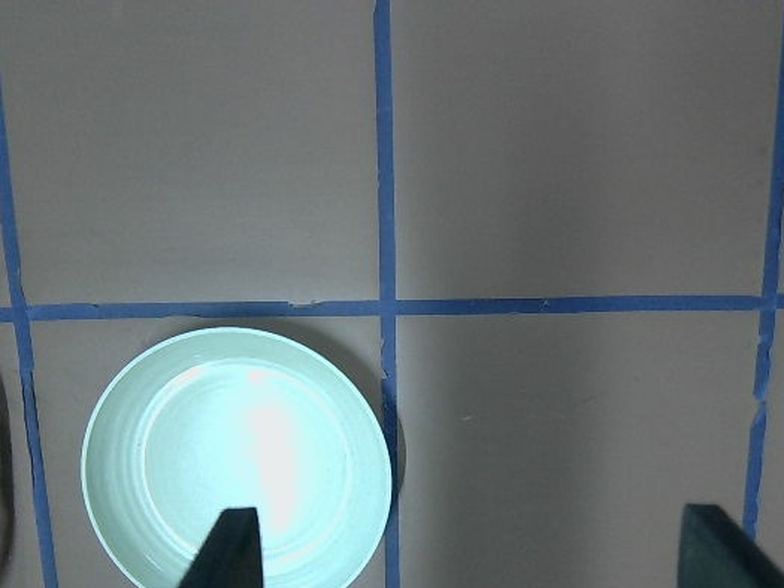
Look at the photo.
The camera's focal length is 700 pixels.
To center on the plate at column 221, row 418, the arm must translate left.
From where the picture was taken, the plate is about 45.3 centimeters away.
